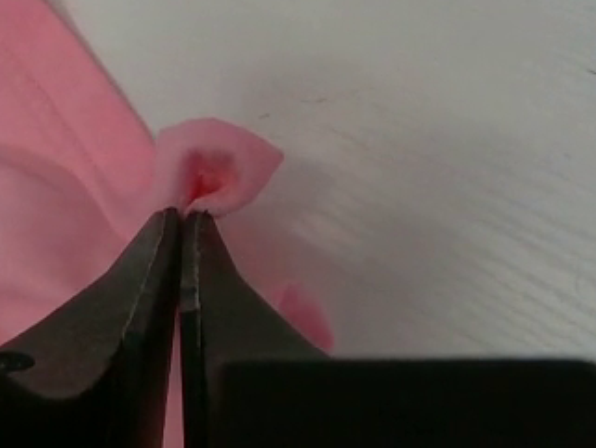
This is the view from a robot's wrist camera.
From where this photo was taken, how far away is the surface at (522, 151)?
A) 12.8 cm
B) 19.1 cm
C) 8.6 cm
B) 19.1 cm

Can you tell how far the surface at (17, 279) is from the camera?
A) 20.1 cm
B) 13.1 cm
A) 20.1 cm

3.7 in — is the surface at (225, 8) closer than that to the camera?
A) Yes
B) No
B) No

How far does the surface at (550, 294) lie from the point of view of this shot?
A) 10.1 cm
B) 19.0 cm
B) 19.0 cm

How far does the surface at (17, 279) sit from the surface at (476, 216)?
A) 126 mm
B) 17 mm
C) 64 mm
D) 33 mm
A) 126 mm

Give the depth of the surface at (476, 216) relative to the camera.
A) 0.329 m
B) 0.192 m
B) 0.192 m

